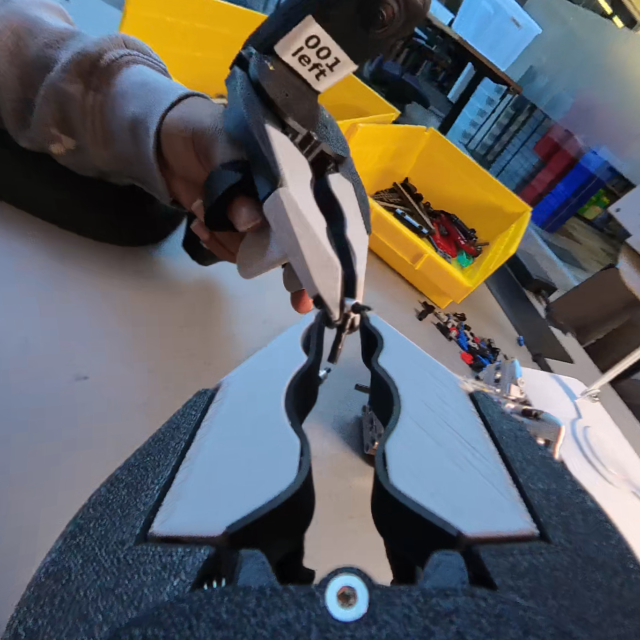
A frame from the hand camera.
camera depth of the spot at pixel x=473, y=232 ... 0.64 m.
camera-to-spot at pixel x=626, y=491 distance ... 0.36 m.
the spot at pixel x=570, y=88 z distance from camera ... 4.45 m.
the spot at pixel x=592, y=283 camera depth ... 1.97 m.
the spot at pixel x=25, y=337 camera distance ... 0.21 m.
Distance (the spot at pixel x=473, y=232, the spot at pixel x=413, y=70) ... 3.42 m.
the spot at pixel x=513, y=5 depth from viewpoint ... 2.85 m.
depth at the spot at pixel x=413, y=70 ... 3.39 m.
